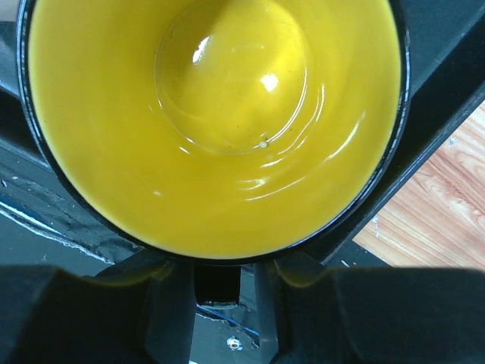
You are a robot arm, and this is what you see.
The yellow cup at <213, 113> and pixel <415, 335> are 4.5 inches apart.
Of pixel <232, 90> and pixel <415, 335>, the camera is farther from pixel <232, 90>.
Comparing pixel <312, 218> with pixel <234, 135>, the nearer to the camera is pixel <312, 218>.
Relative to the camera, the yellow cup at <213, 113> sits at a depth of 5.1 inches.
Looking through the camera, pixel <423, 245> is about 7.2 inches away.
The camera sees pixel <391, 128> at a depth of 3.0 inches.
